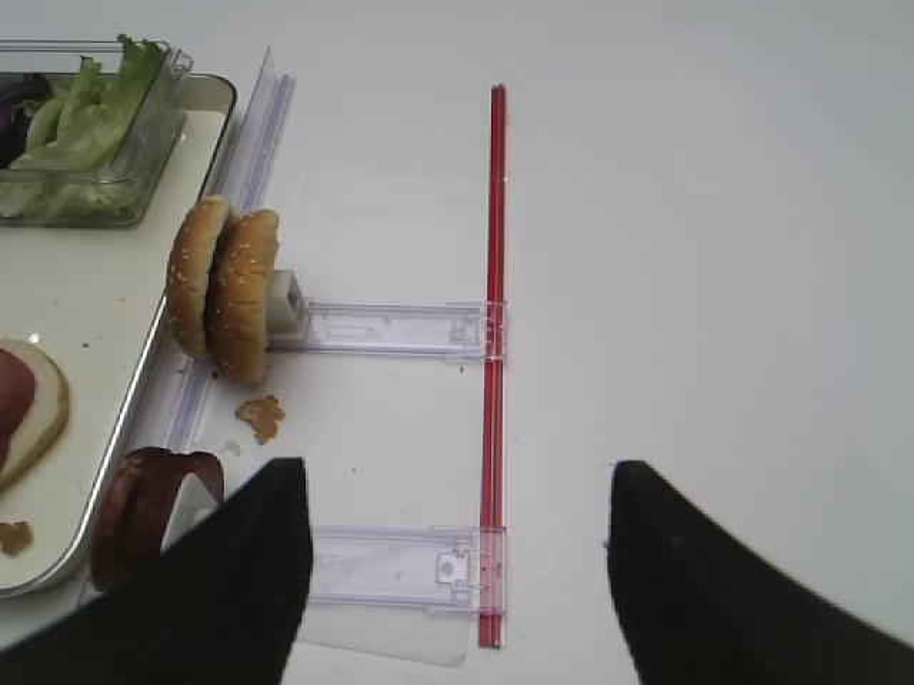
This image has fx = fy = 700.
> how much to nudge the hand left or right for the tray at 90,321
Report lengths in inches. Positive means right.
-8
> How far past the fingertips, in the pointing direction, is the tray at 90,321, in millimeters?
266
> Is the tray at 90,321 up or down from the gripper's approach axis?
down
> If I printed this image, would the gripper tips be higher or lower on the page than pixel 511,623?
higher
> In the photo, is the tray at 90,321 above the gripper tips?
yes
